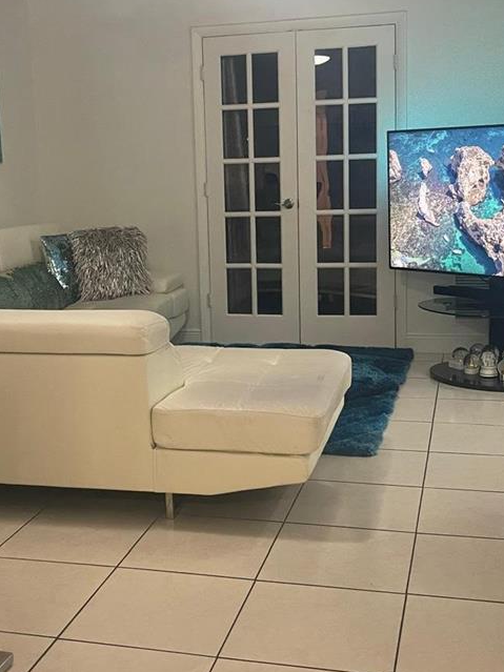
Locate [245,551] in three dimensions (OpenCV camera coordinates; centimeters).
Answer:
(-2, 70, 297)

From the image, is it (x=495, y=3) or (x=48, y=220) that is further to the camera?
(x=48, y=220)

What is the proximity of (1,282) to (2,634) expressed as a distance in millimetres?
2380

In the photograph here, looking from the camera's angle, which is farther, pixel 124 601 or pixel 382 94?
pixel 382 94

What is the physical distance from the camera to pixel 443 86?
5.50 m

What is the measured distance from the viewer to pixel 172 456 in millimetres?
3109

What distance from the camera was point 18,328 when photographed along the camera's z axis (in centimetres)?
308

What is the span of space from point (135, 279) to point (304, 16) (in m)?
1.97

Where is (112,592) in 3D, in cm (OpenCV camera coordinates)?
(-41, 76, 270)

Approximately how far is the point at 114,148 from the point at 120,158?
78mm

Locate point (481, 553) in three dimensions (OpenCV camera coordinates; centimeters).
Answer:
(72, 68, 291)

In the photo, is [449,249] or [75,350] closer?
[75,350]

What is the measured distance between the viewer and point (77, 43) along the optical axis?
6011 millimetres

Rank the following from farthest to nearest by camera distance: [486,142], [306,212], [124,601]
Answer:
1. [306,212]
2. [486,142]
3. [124,601]

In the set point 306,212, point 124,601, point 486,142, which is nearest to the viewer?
point 124,601

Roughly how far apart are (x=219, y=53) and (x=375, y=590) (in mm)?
4118

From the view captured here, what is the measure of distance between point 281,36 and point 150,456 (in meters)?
3.53

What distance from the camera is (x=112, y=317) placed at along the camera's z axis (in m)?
3.03

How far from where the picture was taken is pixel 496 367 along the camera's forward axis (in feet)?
16.1

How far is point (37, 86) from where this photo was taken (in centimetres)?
612

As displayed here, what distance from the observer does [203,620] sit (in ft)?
8.28

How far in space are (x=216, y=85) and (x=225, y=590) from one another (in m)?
3.98

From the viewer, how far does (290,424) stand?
9.89 ft
